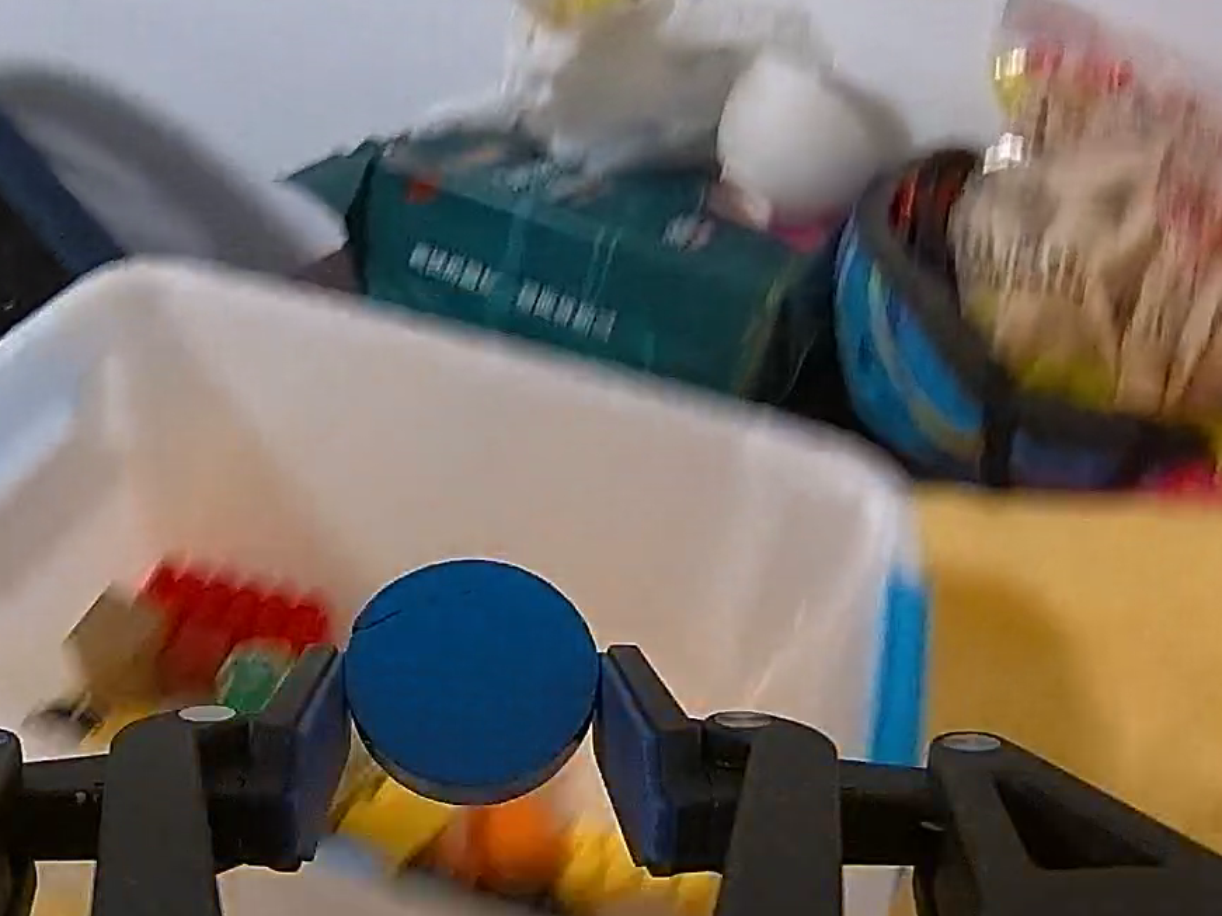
Suppose the arm on whichever side of the frame is closer handles the yellow cloth at pixel x=1103, y=636. Is that the left-side arm?
Options: no | yes
Answer: no
Right or left: which direction should I push the yellow cloth at pixel x=1103, y=636 to close its gap with the photo's centre line?
Options: left | right
Answer: left
